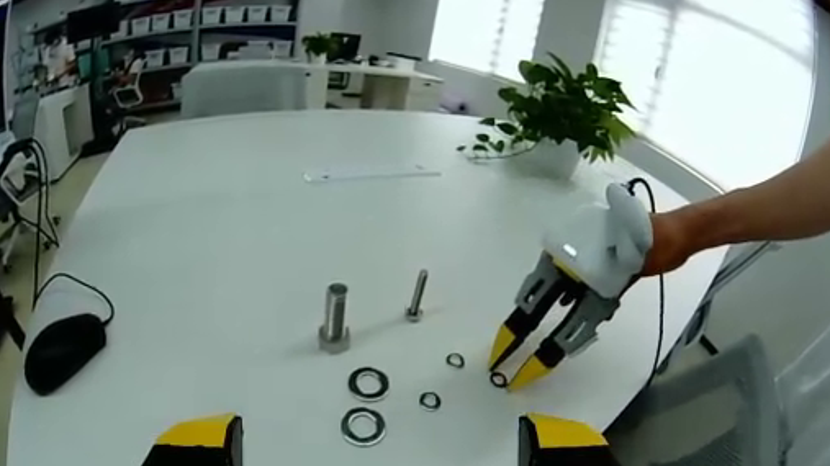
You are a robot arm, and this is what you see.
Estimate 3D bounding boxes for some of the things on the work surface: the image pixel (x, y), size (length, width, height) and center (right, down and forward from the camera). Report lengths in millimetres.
large metal bolt: [333, 336], [27, 17, 68], [-72, 80, 297] mm

